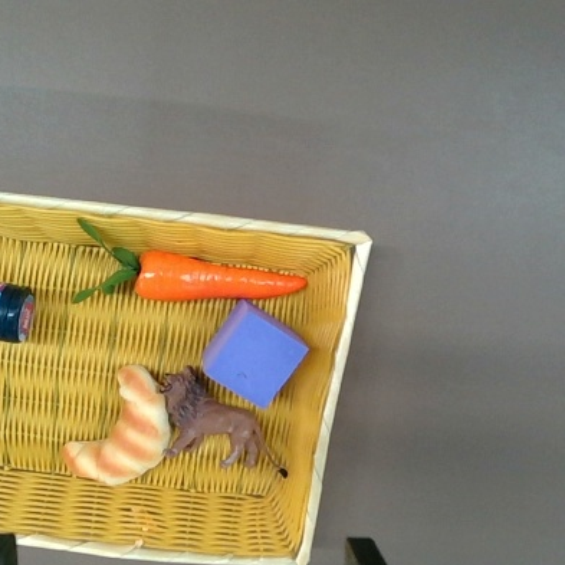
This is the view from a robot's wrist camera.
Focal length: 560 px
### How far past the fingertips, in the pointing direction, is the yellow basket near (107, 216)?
approximately 27.0 centimetres

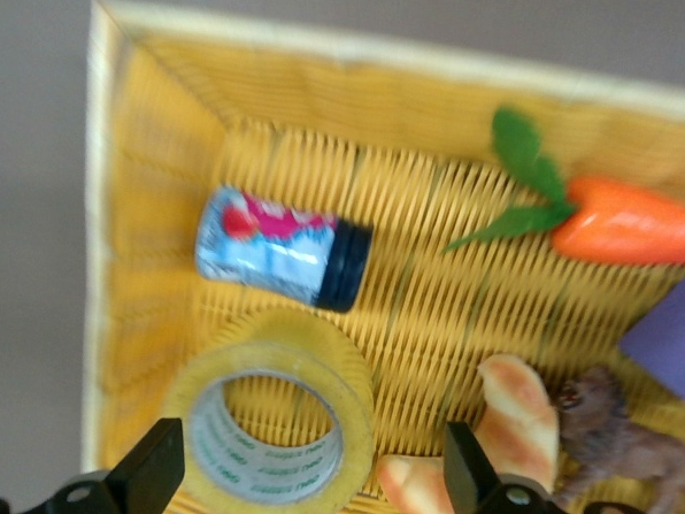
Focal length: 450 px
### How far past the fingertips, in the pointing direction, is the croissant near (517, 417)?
approximately 7.1 centimetres

